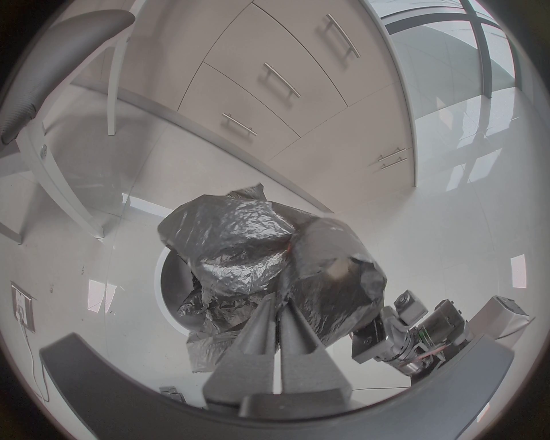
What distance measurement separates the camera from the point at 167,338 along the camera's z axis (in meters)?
0.303

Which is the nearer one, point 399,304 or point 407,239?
point 399,304

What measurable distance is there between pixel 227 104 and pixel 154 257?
1.837 ft

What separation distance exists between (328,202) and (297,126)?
66.1 cm

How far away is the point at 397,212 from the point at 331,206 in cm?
48.7

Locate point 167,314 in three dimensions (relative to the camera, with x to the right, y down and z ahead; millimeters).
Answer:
(-177, 157, 182)

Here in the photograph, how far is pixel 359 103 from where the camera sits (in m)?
0.394

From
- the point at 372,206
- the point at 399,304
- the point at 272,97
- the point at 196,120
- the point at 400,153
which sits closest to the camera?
the point at 399,304

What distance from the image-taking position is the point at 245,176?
2.468 feet

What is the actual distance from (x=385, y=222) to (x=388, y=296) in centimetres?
50.1

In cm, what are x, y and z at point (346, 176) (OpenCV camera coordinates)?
(41.2, -24.6, 77.6)

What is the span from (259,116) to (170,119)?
1.344 feet

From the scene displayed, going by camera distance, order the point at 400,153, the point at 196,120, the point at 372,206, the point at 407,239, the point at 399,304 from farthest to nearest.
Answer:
the point at 372,206 → the point at 407,239 → the point at 400,153 → the point at 196,120 → the point at 399,304

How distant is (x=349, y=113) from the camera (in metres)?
0.440

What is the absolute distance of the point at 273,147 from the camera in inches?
24.26

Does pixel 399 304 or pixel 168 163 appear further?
pixel 168 163

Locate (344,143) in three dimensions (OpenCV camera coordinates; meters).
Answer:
(0.311, -0.336, 0.573)

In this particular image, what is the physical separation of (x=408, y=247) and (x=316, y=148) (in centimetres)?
83.5

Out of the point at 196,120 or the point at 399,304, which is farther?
the point at 196,120

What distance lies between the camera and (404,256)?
0.731m

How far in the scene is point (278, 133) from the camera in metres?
0.550

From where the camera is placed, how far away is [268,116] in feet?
1.568

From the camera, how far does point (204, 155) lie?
1.973 ft
